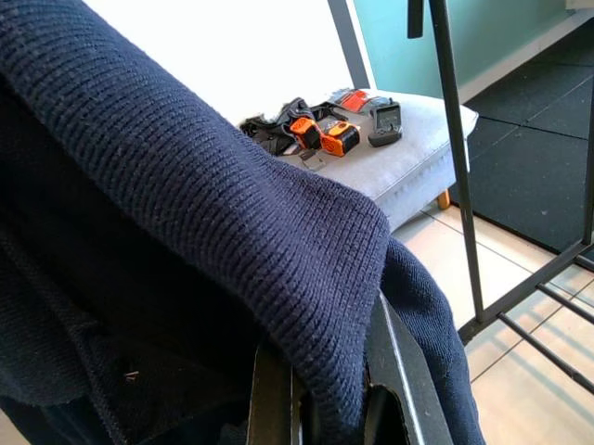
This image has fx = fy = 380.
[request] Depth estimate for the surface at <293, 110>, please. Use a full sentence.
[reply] From the lens, the surface at <293, 110> is about 111.3 centimeters away.
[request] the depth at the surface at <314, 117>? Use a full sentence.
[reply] From the lens, the surface at <314, 117> is about 116.5 centimeters away.
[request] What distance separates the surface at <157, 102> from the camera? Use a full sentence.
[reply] The camera sees the surface at <157, 102> at a depth of 6.7 centimeters.
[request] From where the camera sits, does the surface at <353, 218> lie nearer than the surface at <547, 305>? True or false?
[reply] true
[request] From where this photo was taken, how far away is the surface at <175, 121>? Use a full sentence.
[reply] The surface at <175, 121> is at a depth of 6.7 centimeters.
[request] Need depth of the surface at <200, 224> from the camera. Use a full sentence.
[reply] In camera coordinates, the surface at <200, 224> has a depth of 6.6 centimeters.
